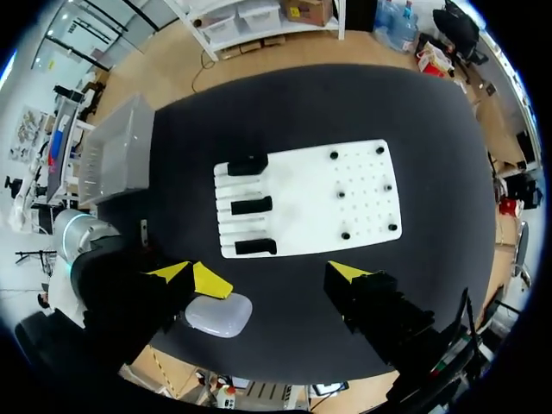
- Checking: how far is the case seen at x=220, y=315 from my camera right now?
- 11.3 centimeters
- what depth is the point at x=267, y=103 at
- 30.0 centimeters
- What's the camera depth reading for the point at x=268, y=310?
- 27.5 centimeters
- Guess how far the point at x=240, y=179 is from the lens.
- 29.4 centimeters
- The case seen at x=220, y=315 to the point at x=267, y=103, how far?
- 32.4 centimeters
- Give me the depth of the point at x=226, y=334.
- 10.6 centimeters
